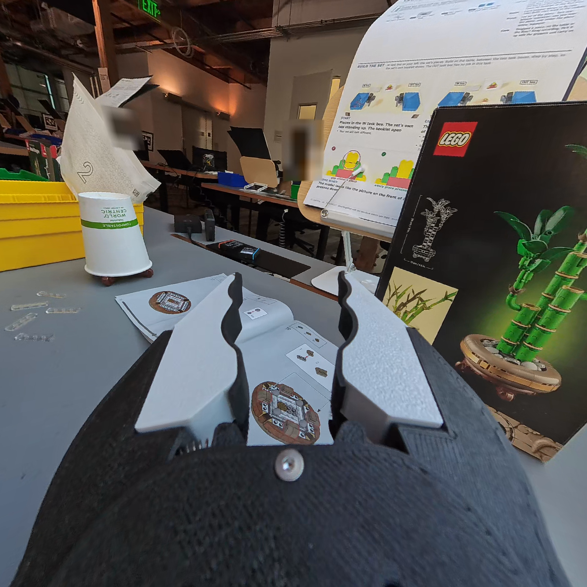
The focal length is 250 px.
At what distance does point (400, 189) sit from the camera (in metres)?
0.366

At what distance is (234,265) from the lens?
51.7cm

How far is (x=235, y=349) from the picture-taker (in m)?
0.083

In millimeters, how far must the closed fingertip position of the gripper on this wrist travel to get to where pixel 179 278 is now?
341

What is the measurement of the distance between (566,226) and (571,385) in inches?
4.84

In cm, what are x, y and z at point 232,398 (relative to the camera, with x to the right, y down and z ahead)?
(-1.7, 3.0, 7.0)

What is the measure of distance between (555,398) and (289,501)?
267mm

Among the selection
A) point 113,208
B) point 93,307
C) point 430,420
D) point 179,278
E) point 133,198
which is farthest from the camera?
point 133,198

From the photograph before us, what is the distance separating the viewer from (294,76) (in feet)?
14.224

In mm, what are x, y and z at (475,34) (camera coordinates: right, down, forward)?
(244, -346, 329)

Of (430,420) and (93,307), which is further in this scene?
(93,307)

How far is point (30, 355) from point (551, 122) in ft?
1.565

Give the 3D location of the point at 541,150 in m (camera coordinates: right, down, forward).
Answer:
(0.178, -0.103, 0.177)

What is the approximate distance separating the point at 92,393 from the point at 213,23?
690.2 cm

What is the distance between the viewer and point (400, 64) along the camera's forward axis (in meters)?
0.367

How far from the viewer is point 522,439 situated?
0.721ft

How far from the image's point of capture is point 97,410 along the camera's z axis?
2.54 inches

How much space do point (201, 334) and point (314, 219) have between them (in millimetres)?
379

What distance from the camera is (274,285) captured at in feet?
1.494

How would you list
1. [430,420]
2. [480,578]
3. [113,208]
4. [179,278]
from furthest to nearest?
1. [179,278]
2. [113,208]
3. [430,420]
4. [480,578]

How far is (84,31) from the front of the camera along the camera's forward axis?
440.6 cm

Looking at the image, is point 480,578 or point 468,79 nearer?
point 480,578

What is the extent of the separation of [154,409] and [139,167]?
0.532m

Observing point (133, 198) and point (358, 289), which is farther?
point (133, 198)

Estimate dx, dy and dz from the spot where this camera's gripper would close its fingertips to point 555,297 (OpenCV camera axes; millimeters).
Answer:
(200, 16, 34)

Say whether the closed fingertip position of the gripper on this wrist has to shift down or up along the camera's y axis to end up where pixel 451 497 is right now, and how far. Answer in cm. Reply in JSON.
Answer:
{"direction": "down", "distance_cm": 5.1}

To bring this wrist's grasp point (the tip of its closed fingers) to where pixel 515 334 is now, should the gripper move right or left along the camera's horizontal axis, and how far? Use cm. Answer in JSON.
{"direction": "right", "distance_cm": 18.9}
